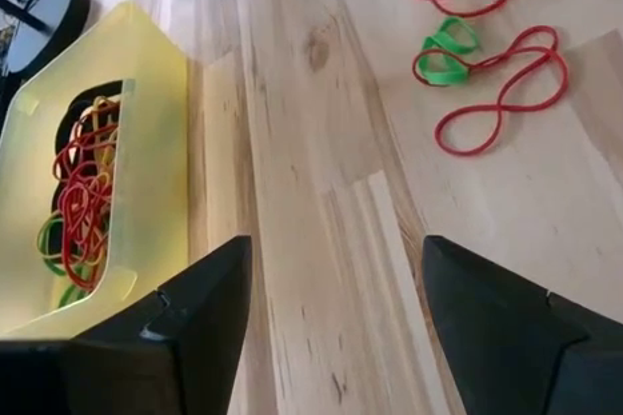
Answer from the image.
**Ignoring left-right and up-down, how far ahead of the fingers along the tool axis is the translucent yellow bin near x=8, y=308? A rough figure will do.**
Along where the gripper points, the separation between its tips and the translucent yellow bin near x=8, y=308 is 19 centimetres.

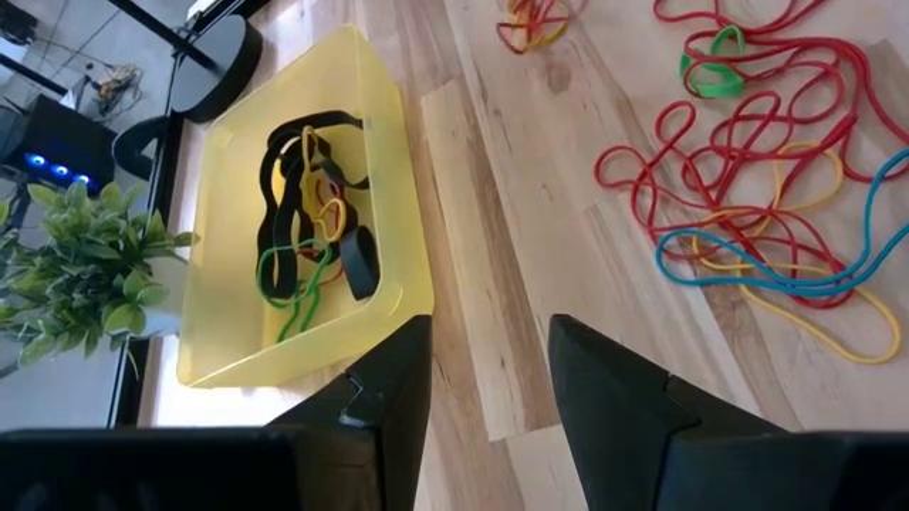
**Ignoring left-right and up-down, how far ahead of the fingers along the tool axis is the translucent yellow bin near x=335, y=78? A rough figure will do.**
Along where the gripper points, the separation between its tips and the translucent yellow bin near x=335, y=78 is 33 centimetres.

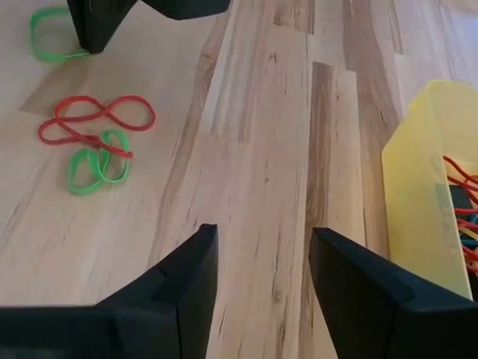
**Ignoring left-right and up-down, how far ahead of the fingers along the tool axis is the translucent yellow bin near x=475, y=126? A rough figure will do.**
Along where the gripper points, the separation between its tips and the translucent yellow bin near x=475, y=126 is 15 centimetres.

